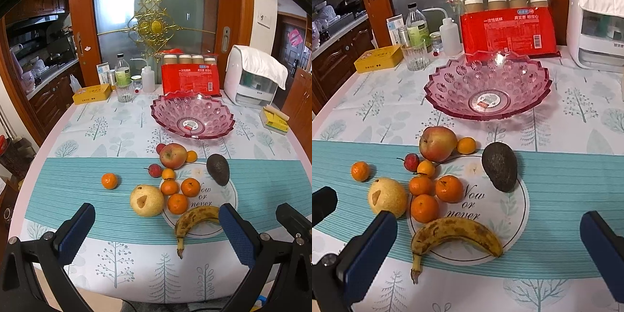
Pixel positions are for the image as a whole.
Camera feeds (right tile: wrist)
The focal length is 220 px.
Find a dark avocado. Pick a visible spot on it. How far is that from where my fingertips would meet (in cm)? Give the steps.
Where the fingertips would meet: pixel (490, 208), depth ≈ 12.9 cm
Dark avocado: pixel (501, 166), depth ≈ 34.0 cm
Forward = object depth - fingertip depth = 34.0 - 12.9 = 21.1 cm
Right of the fingertips ≈ 1.9 cm
Down from the fingertips ≈ -0.8 cm
Distance = √(forward² + right² + down²) = √(21.1² + 1.9² + (-0.8)²) = 21.2 cm
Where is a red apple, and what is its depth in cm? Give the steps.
Position in the image: (437, 143)
Edges: (419, 139), (456, 149)
Size in pixels = √((456 - 419)² + (149 - 139)²) = 38 px
Physical size ≈ 6.9 cm
Distance = focal length · physical size / size in pixels = 220 · 6.9 / 38 = 39.9 cm
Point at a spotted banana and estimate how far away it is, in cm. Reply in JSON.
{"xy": [451, 237], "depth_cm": 29.8}
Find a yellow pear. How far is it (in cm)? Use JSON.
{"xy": [388, 197], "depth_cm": 30.7}
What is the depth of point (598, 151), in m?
0.399
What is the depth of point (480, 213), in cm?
34.0
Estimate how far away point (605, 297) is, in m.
0.229
